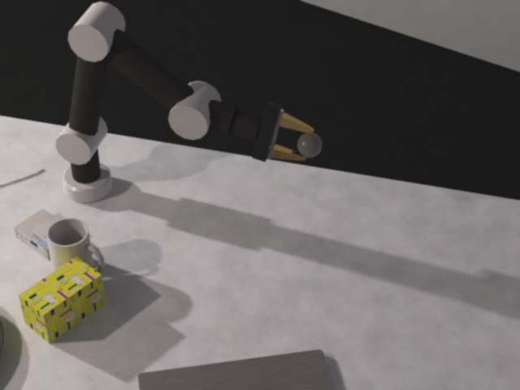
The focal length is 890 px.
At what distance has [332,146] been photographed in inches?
123.92

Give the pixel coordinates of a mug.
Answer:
(71, 236)

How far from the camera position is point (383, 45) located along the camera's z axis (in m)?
3.65

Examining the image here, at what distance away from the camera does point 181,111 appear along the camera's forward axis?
1525mm

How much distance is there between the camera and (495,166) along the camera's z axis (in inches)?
121.71

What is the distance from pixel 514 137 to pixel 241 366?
207.2cm

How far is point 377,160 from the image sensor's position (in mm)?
3098

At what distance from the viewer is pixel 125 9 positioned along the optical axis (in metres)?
3.81

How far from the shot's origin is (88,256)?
5.162 ft

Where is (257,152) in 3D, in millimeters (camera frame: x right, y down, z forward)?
(-4, -74, 1546)

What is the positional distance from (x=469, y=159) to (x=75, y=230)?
73.57 inches

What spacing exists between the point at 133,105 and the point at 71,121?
1.67 metres

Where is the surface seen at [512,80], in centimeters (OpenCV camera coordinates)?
(99.3, -45.2, 349.8)

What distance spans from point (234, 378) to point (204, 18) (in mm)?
2576

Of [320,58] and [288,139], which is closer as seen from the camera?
[288,139]

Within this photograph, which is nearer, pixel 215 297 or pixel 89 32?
pixel 89 32

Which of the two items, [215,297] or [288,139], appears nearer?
[215,297]

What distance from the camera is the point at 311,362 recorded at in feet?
4.77
